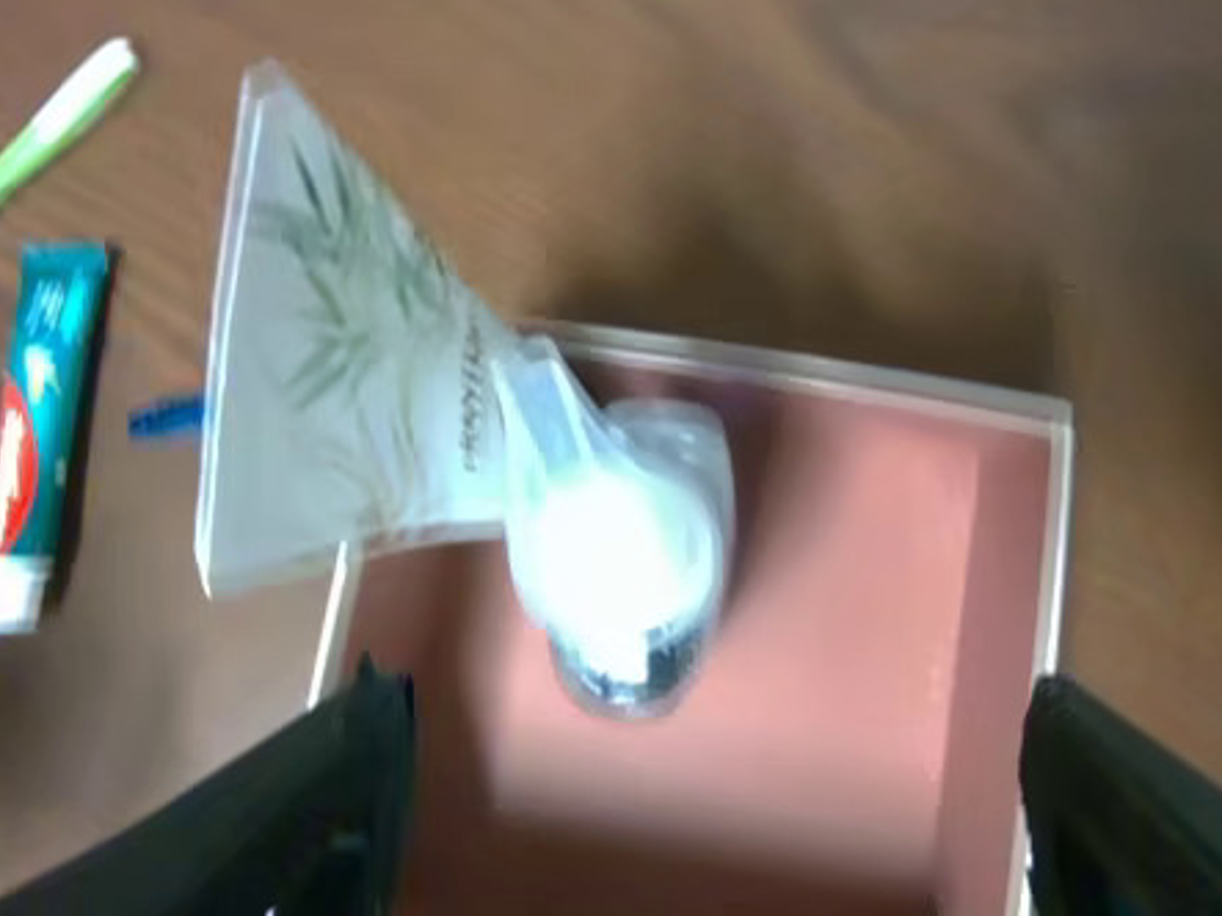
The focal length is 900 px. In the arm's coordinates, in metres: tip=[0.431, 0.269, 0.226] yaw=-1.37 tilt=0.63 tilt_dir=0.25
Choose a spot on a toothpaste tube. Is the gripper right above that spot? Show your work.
Toothpaste tube: at (64, 266)
Where the gripper would land: (738, 643)
Error right in the picture ~ -0.260 m
Error up in the picture ~ 0.140 m
Picture right, in the arm's axes = (cos(yaw), sin(yaw)) = (cos(-1.37), sin(-1.37)) = (0.199, -0.980)
Picture up, in the arm's axes = (-sin(yaw), cos(yaw)) = (0.980, 0.199)
Move = error right * picture right + error up * picture up = -0.260 * (0.199, -0.980) + 0.140 * (0.980, 0.199) = (0.085, 0.283) m
Target = tip + move = (0.431, 0.269) + (0.085, 0.283) = (0.516, 0.552) m
Length of the move = sqrt(0.085**2 + 0.283**2) = 0.295 m
Lined up (within 0.02 m)? 0.295 >= 0.02, so no
